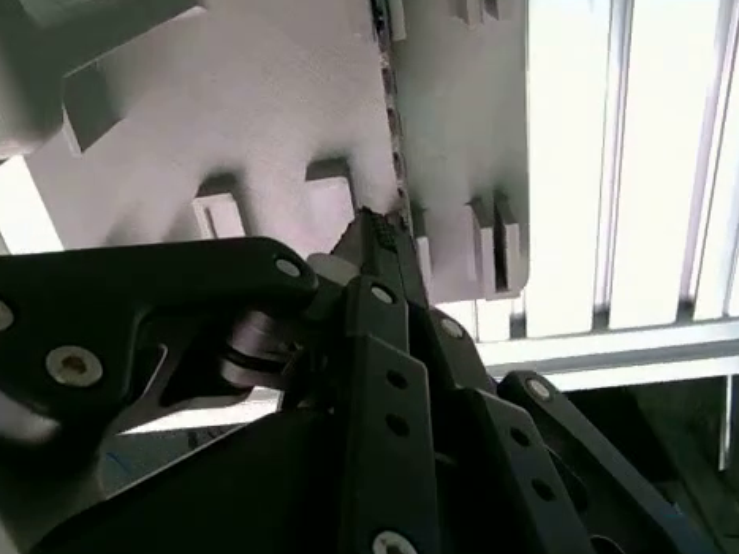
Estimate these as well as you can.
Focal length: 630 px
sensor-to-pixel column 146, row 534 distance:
6.2 cm
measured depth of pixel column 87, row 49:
13.6 cm
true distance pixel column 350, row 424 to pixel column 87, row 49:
10.6 cm
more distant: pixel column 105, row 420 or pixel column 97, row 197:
Pixel column 97, row 197
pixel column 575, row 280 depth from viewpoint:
29.5 cm
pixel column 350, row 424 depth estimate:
8.2 cm
